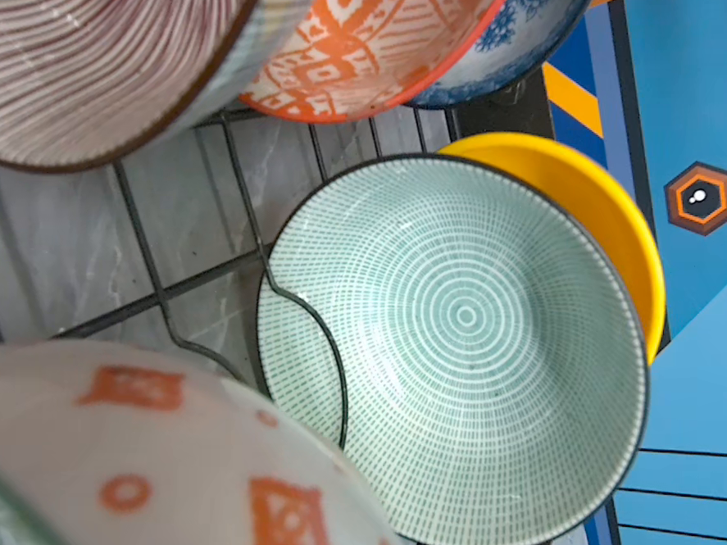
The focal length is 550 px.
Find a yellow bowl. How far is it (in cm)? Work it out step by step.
Location: (548, 165)
Endpoints: (494, 132), (665, 302)
Apparent size = sqrt((665 - 494)**2 + (302 - 132)**2) = 241 px
True size ~ 8.0 cm
Distance = focal length * true size / apparent size = 550 * 8.0 / 241 = 18.3 cm
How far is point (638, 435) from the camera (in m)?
0.139
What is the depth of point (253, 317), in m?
0.187
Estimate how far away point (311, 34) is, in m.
0.176
